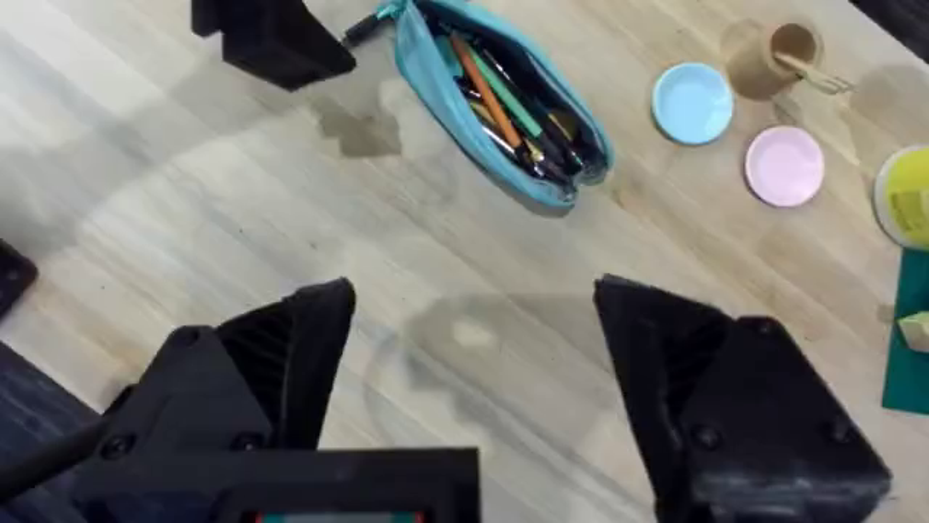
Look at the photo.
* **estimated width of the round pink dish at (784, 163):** 8.0 centimeters
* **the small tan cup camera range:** 47.4 centimeters
